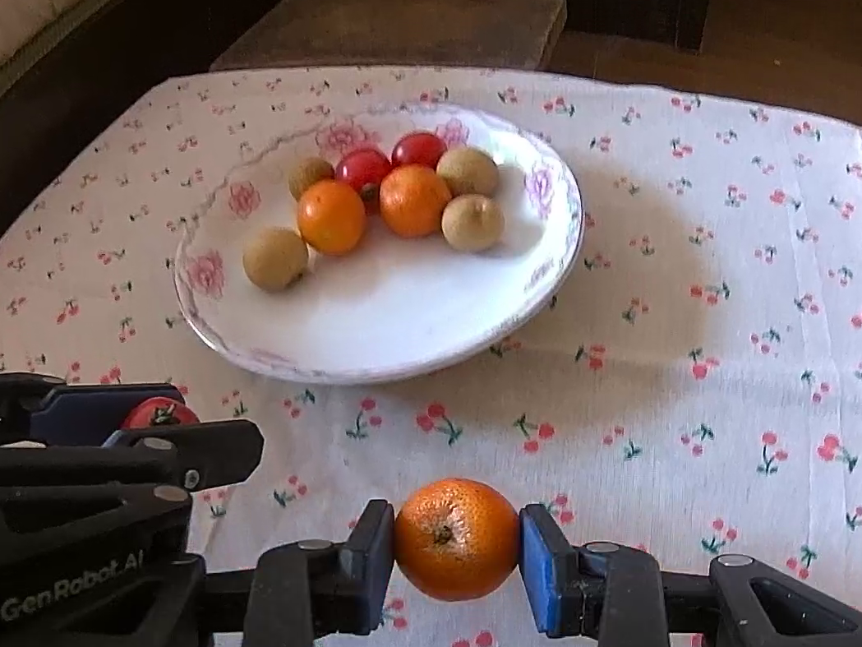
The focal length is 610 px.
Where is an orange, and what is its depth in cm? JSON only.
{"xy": [454, 532], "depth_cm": 13.7}
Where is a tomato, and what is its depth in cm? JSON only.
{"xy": [421, 146], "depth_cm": 29.6}
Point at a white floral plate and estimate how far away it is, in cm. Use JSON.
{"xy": [394, 310], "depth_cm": 26.8}
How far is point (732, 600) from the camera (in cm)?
7.6
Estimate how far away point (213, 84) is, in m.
0.43
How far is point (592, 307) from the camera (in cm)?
26.6
